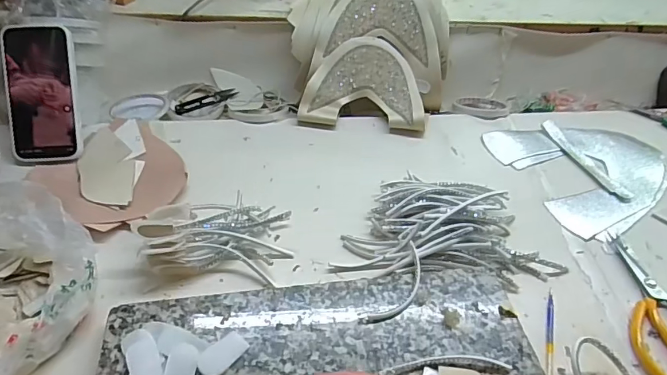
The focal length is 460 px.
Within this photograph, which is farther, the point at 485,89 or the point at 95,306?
the point at 485,89

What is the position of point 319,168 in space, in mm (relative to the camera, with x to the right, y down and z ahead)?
(-19, -26, 613)

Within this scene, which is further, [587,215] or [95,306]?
[587,215]

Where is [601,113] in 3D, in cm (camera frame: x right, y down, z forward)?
(44.7, -12.3, 76.1)

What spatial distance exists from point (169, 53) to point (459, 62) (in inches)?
18.64

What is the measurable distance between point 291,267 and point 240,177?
0.16 metres

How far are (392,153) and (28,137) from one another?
18.69 inches

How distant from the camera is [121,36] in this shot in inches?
27.16

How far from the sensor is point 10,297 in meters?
0.44

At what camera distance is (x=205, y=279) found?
0.48 meters

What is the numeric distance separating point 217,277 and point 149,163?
0.19 meters

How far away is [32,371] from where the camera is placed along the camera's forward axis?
1.293 feet

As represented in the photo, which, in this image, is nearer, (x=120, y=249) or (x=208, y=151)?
(x=120, y=249)

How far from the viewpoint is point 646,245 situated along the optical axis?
1.795 feet

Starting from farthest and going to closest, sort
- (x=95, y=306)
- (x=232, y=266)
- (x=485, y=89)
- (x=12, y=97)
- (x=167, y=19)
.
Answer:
1. (x=485, y=89)
2. (x=167, y=19)
3. (x=12, y=97)
4. (x=232, y=266)
5. (x=95, y=306)

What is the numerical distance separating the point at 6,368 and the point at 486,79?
0.75 m

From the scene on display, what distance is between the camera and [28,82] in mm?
573

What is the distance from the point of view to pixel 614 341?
0.46 meters

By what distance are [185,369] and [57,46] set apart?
0.43 m

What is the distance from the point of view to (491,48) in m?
0.77

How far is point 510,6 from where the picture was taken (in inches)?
31.30

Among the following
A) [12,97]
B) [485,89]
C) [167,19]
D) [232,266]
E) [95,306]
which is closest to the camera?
[95,306]

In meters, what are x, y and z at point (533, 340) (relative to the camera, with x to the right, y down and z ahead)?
(0.195, 0.149, 0.446)
